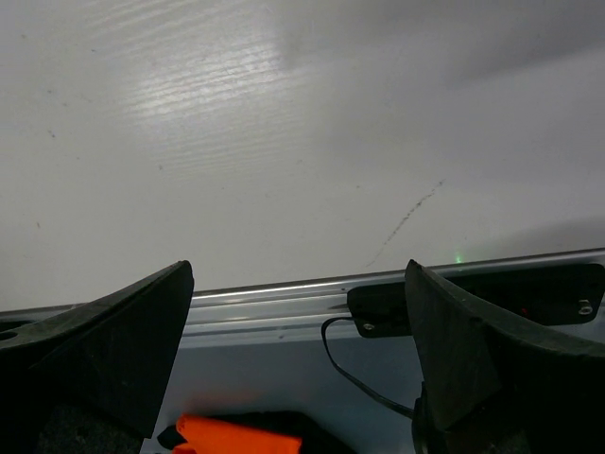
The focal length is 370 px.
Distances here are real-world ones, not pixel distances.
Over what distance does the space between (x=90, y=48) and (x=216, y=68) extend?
0.072 m

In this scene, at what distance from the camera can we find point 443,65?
19.4 cm

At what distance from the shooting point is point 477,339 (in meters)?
0.084

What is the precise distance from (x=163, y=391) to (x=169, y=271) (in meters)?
0.039

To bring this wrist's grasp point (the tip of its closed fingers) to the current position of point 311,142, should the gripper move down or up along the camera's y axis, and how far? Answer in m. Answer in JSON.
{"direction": "up", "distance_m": 0.070}

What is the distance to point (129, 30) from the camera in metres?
0.198

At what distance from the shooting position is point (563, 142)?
0.216 metres

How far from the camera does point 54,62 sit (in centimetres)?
21.5

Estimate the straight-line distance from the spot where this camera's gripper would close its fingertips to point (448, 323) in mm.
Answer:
65

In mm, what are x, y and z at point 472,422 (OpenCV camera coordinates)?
(38, 47, 87)

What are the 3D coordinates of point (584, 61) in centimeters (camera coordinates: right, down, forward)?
(13.8, -8.2, 18.5)

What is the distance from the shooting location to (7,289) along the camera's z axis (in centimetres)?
39.7

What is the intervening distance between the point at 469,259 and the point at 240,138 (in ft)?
0.641

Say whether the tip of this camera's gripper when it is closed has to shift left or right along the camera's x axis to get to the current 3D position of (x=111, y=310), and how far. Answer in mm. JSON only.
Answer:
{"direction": "left", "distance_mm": 45}

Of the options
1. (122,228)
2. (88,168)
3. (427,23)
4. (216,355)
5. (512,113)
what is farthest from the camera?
(216,355)

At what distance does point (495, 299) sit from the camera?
293mm

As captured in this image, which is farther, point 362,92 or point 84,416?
point 362,92

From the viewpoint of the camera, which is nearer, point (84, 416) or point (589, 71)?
point (84, 416)

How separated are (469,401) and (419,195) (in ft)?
0.588

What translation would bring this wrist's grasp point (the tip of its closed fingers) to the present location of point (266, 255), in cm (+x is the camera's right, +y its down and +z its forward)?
(-3.2, 0.7, 16.4)

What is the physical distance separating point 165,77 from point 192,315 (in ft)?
0.835

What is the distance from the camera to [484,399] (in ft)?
0.266

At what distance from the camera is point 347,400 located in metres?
0.494

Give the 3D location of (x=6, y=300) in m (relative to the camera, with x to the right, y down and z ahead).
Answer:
(-0.341, 0.084, 0.412)

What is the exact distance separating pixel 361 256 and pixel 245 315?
147mm

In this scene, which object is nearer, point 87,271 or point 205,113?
point 205,113

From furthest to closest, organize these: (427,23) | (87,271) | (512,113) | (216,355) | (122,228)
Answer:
(216,355), (87,271), (122,228), (512,113), (427,23)
